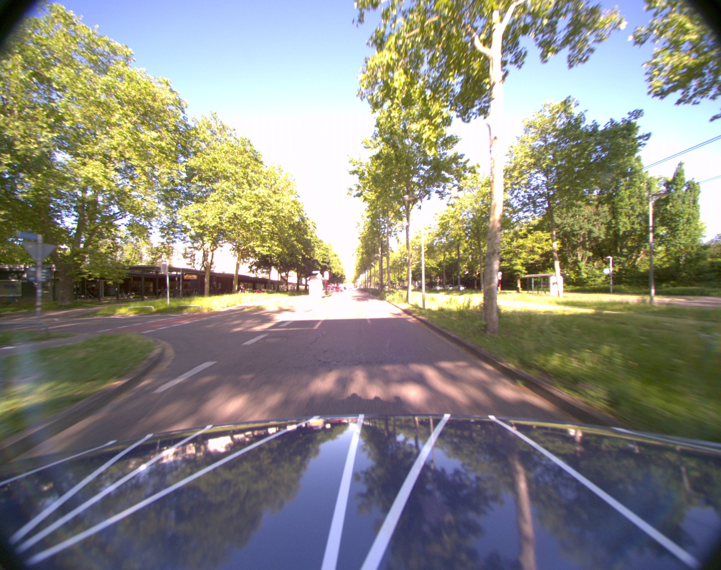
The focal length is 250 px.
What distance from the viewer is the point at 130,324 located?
12.2 m

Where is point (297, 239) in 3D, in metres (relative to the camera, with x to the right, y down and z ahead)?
(-8.71, -6.57, 34.33)

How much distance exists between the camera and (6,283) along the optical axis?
26280 millimetres

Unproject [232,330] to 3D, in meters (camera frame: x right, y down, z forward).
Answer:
(-5.01, 1.65, 9.82)

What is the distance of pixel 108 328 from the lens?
1147 cm

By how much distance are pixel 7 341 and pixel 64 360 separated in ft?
15.5

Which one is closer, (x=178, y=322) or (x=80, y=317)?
(x=178, y=322)

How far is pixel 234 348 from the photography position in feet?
23.2

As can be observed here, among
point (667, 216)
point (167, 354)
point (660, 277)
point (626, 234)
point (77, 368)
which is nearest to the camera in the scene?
point (77, 368)

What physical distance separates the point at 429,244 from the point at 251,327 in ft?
136

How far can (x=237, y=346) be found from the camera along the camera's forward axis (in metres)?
7.27

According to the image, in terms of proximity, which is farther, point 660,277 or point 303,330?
point 660,277

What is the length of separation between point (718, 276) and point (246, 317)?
4759 cm

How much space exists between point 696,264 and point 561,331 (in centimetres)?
3761

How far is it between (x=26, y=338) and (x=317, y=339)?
9.37 metres

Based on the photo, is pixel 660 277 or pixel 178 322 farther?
pixel 660 277

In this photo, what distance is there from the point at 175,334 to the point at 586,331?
42.0ft

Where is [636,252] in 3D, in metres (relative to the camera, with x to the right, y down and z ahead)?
(36.14, -4.70, 33.37)

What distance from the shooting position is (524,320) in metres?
7.46

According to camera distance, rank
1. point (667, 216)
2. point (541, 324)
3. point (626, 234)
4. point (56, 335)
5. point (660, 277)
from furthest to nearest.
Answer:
point (626, 234), point (660, 277), point (667, 216), point (56, 335), point (541, 324)

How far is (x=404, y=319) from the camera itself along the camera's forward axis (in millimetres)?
11801

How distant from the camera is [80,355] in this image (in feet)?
19.6

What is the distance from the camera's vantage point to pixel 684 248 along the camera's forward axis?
27096 millimetres
